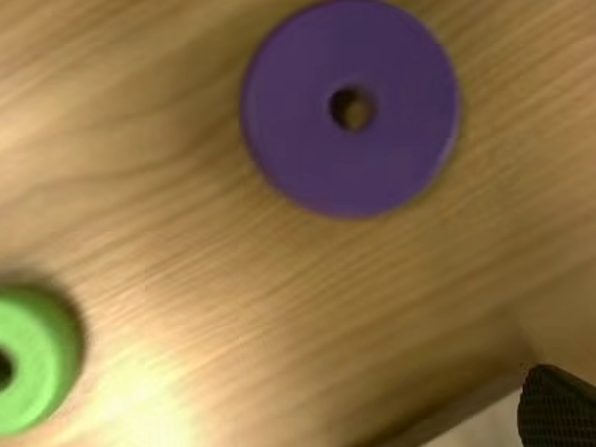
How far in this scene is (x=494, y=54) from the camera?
0.722ft

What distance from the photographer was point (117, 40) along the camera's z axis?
0.202 meters

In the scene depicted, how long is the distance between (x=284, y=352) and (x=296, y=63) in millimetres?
106

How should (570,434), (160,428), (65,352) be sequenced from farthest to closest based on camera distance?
(160,428)
(65,352)
(570,434)

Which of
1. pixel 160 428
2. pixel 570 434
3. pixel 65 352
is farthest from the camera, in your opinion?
pixel 160 428

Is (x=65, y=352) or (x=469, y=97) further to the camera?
(x=469, y=97)

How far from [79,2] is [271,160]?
92 mm

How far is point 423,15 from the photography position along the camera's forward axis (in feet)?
0.708

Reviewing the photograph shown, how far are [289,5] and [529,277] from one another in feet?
0.451

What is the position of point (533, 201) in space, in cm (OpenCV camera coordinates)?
(8.9, -0.9, 22.6)

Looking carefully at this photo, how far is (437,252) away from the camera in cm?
22.3

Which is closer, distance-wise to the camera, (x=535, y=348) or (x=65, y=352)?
(x=65, y=352)

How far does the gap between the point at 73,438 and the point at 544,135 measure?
212 mm

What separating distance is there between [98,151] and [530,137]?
0.162 metres

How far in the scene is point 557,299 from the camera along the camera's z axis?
0.230 metres

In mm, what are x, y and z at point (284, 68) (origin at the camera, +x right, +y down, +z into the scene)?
(-5, -52, 191)

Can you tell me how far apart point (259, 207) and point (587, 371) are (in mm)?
143

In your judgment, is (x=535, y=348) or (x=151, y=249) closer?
(x=151, y=249)

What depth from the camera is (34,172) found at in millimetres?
202

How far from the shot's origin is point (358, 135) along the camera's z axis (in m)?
0.196

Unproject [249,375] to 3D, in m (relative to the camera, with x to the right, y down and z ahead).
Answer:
(-0.019, 0.058, 0.218)

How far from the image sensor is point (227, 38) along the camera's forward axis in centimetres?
20.7

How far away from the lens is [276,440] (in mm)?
221
